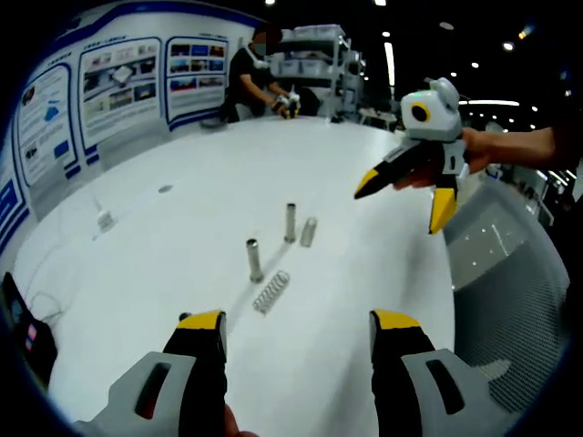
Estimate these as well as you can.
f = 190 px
In camera coordinates, the person at (256, 74) has a depth of 112.6 cm.
In this image, the spot at (189, 288) is behind the spot at (456, 170) by roughly 5.2 cm.
The photo places the spot at (347, 203) at a depth of 36.3 cm.
From where the picture was taken, the spot at (360, 345) is about 15.5 cm away.
The estimated distance from the spot at (313, 310) to the person at (256, 74) is 157.2 cm.
The estimated depth of the spot at (373, 264) from the camera is 24.1 cm.
Of the pair the spot at (375, 184) and the spot at (313, 310), the one farther out is the spot at (375, 184).
